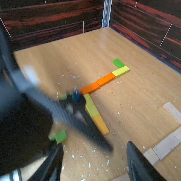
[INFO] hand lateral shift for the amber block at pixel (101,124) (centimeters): 2.6 right
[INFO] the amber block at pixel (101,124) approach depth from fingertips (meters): 0.179
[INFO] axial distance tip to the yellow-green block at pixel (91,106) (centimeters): 23.2
